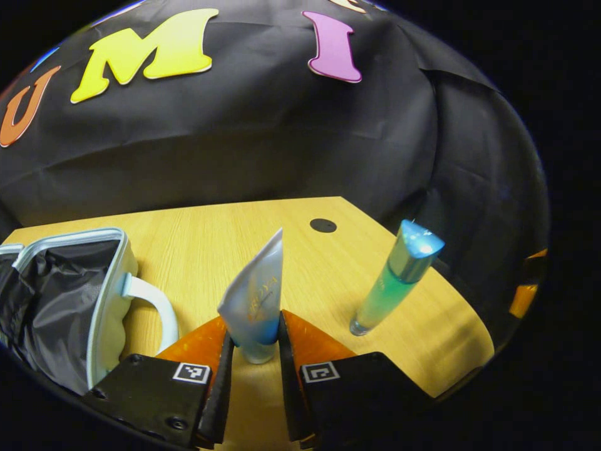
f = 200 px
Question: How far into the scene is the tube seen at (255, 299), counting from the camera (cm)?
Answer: Around 9.3cm

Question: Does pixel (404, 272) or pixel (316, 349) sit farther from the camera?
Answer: Pixel (404, 272)

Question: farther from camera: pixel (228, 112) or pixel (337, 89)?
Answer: Pixel (337, 89)

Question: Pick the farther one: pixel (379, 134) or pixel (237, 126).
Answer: Pixel (379, 134)

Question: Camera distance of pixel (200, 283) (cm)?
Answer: Around 22.0cm

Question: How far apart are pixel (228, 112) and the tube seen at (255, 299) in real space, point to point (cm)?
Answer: Around 38.5cm

